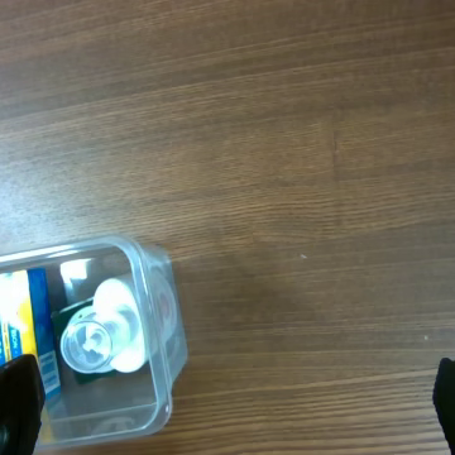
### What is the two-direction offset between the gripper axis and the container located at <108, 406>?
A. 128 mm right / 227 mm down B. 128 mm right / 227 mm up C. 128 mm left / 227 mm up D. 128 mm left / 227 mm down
D.

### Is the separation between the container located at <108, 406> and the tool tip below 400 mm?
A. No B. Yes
B.

